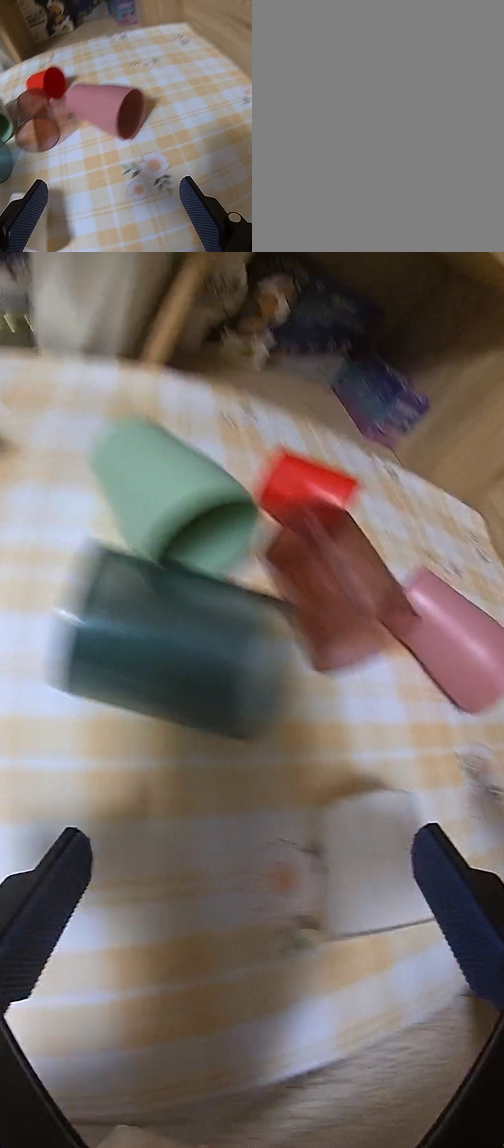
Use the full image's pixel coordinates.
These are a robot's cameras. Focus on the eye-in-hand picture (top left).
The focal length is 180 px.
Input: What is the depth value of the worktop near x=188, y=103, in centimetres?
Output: 27.4 cm or so.
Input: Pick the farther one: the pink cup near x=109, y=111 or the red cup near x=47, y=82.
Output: The red cup is deeper.
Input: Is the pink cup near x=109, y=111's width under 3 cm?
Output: no
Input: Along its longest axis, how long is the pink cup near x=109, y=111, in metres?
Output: Probably 0.123 m.
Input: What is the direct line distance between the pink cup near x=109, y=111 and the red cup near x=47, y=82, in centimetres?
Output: Looks like 16.4 cm.
